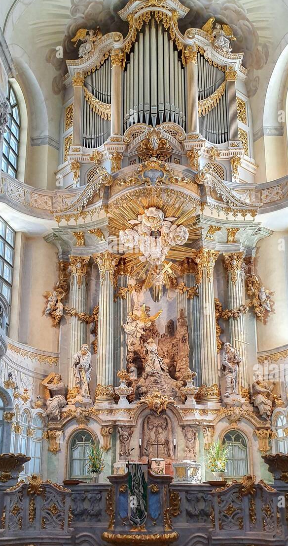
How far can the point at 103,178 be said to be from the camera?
21.1 m

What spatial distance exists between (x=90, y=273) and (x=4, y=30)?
8233mm

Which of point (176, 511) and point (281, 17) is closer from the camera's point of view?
point (176, 511)

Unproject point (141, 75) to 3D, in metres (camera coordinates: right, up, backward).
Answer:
(-0.09, 6.79, -22.63)

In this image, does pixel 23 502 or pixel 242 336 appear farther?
pixel 242 336

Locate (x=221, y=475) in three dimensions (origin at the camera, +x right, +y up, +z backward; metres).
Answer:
(2.21, -5.78, -18.89)

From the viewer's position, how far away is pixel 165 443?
19.7 metres

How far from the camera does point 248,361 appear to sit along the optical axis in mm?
21277

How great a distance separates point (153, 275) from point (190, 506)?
10836mm

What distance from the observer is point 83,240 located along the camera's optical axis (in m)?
22.2

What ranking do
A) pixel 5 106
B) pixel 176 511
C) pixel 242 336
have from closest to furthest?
1. pixel 176 511
2. pixel 5 106
3. pixel 242 336

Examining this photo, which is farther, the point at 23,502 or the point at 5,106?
the point at 5,106

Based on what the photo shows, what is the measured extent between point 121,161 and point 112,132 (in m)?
1.17

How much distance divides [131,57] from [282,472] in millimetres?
16441

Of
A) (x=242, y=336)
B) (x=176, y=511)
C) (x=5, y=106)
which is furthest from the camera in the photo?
(x=242, y=336)

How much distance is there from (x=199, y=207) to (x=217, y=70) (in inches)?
234

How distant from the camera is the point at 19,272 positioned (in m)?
21.6

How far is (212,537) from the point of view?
445 inches

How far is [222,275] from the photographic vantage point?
22.5 meters

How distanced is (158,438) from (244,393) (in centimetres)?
302

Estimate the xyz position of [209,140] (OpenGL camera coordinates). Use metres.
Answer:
(2.26, 4.54, -22.58)

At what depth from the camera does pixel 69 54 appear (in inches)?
960

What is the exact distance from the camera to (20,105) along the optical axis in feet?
76.1
